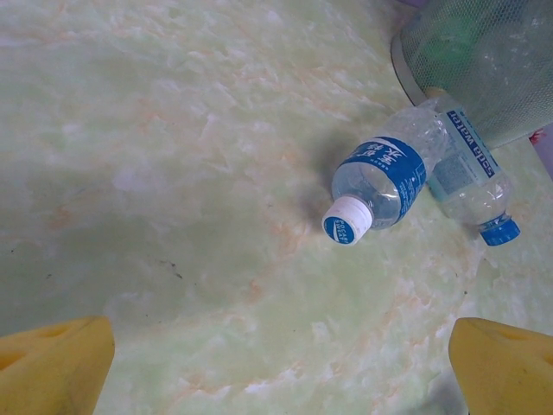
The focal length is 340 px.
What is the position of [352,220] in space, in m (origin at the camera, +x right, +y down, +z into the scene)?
(0.052, 0.009, 0.232)

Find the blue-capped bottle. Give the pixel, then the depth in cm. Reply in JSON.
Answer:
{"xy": [467, 169], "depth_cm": 32.4}

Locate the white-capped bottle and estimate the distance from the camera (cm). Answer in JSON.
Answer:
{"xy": [380, 182], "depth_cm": 24.3}

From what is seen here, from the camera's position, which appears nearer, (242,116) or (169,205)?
(169,205)

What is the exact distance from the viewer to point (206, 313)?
0.20m

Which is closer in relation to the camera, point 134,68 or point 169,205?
point 169,205

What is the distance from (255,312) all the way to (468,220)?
10.21 inches

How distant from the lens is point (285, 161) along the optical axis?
0.928 ft

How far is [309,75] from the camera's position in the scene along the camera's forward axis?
34.5 cm

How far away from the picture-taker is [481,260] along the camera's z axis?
0.36 metres

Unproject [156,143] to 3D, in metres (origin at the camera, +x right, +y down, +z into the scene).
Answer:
(-0.083, -0.044, 0.233)

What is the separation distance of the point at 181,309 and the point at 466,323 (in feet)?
0.52

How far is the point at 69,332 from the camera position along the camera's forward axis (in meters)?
0.08

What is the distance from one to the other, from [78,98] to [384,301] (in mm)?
268

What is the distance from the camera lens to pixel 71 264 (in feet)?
0.59

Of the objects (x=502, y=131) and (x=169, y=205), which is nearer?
(x=169, y=205)

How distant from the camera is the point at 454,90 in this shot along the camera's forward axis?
15.01 inches

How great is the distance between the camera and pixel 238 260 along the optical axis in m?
0.23

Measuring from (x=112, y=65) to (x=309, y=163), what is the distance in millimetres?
168
